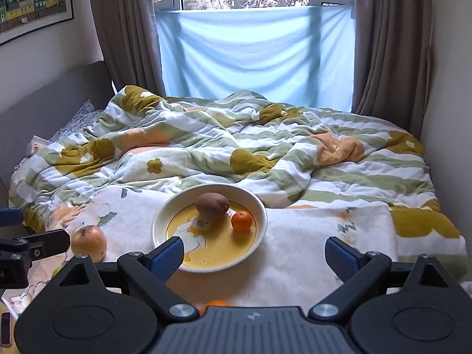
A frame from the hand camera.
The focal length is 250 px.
Operator: Is the measured width of the kiwi below 4 cm? True or false?
Robot: False
Operator: How do I get the bowl at (235, 194) to the location of the kiwi at (212, 206)? Answer in camera directions: left/right, up/down, forward/back. In centimeters, please. Round it. Count left and down and forward as positive.
Robot: 4, 2, -5
